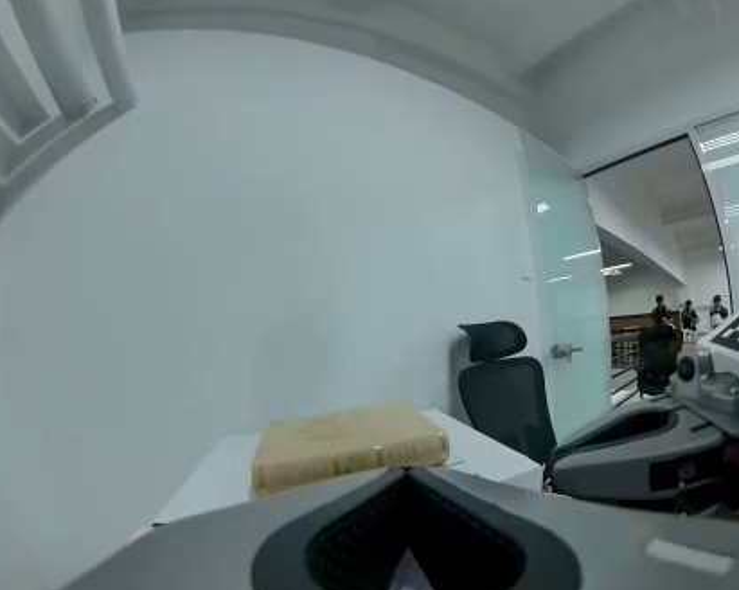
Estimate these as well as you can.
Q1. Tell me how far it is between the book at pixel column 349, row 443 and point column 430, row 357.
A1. ~77.8 cm

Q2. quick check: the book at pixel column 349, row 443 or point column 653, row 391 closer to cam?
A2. the book at pixel column 349, row 443

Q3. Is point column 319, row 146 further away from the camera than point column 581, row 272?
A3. no

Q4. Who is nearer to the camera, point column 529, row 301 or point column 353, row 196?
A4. point column 353, row 196

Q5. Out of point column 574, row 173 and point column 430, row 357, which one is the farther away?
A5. point column 574, row 173

